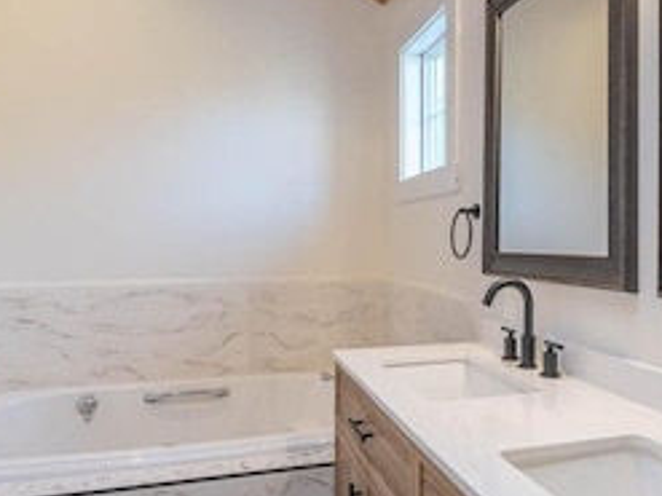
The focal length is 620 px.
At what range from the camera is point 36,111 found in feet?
9.48

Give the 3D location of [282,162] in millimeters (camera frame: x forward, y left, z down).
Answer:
(3094, 192, -419)

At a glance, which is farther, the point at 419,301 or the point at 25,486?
the point at 419,301

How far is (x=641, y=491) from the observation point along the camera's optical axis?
0.94m

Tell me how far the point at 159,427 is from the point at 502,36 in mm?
2095

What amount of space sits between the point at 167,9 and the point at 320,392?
1873mm

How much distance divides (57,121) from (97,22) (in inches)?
18.5

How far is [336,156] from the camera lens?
3142mm

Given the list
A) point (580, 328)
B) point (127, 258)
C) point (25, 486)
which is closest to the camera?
point (580, 328)

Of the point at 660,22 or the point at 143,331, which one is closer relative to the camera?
the point at 660,22

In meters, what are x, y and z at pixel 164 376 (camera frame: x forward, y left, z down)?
(2.96, 0.70, 0.57)

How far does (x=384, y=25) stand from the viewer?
3.09 metres

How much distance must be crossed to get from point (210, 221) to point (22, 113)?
34.1 inches

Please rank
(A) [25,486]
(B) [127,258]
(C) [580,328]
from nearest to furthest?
(C) [580,328] < (A) [25,486] < (B) [127,258]

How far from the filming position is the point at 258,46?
3.05 m

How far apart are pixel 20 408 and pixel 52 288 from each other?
0.51 m

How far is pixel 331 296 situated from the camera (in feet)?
10.2

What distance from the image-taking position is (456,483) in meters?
0.86

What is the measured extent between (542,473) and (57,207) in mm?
2508

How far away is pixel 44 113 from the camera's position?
2.89 metres

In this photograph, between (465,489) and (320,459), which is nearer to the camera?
(465,489)

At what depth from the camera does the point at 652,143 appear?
3.65ft

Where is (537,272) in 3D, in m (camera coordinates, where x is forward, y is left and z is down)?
(1.53, -0.54, 0.06)
